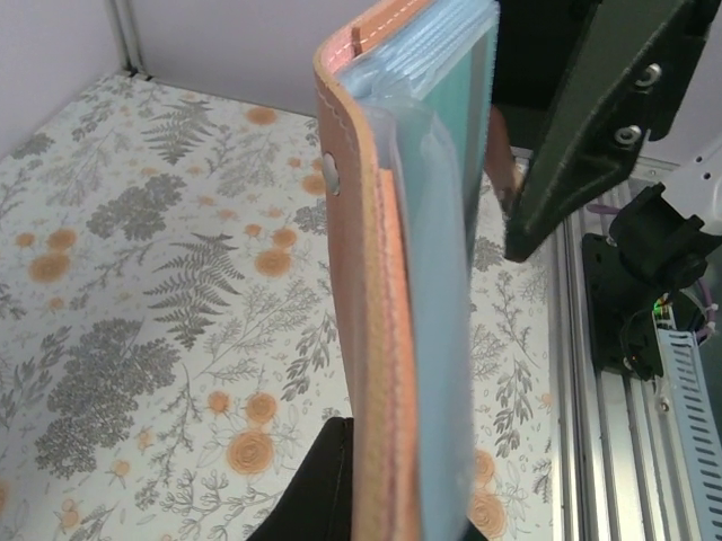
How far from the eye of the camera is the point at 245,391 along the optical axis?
0.457 meters

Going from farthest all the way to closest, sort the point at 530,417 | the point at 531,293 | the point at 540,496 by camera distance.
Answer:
the point at 531,293 → the point at 530,417 → the point at 540,496

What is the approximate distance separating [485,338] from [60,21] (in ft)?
2.304

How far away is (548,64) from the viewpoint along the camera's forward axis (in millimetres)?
156

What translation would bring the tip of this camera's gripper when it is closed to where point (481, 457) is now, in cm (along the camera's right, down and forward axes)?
(10.7, 13.4, 34.4)

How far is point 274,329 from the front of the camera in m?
0.503

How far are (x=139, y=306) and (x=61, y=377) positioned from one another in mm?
96

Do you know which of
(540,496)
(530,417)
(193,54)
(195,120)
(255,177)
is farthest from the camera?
(193,54)

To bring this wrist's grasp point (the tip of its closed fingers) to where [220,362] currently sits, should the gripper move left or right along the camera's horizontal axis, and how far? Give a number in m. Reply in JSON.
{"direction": "left", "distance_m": 0.138}

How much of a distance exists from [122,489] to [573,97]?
0.426m

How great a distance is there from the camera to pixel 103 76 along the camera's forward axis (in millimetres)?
765

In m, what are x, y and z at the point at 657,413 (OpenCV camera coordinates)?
(0.294, 0.142, 0.481)

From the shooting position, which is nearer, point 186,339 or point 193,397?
point 193,397

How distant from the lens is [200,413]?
1.439 feet

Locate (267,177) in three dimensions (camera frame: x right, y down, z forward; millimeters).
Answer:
(-124, -124, 649)

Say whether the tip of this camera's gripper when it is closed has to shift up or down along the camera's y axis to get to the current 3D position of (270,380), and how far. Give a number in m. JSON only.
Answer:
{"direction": "down", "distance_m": 0.071}

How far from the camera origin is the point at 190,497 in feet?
1.289

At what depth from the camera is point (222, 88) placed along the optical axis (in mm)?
832

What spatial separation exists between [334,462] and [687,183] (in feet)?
1.613

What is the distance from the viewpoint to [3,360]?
1.476 feet

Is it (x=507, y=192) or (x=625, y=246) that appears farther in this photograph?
(x=625, y=246)

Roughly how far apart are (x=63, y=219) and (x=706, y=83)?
0.858 metres

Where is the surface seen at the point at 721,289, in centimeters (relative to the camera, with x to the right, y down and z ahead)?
(44.5, 2.3, 59.9)

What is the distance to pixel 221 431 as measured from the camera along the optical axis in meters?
0.431

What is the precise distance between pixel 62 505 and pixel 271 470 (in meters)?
0.163

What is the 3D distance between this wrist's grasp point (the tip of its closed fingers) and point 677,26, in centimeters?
14.1

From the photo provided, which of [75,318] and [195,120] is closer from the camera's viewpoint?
[75,318]
